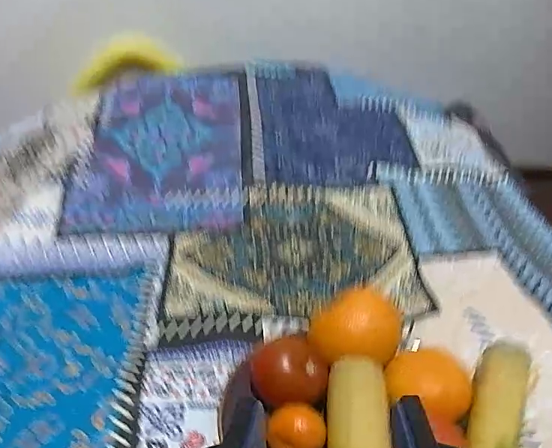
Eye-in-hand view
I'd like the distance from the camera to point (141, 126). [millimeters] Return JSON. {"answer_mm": 537}
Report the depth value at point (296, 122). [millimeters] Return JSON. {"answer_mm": 586}
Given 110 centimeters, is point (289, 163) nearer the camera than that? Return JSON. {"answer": true}
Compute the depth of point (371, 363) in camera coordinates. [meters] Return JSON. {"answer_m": 0.270}
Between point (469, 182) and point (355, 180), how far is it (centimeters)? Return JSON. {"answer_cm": 14.7}
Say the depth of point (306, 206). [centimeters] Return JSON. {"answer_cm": 48.2}
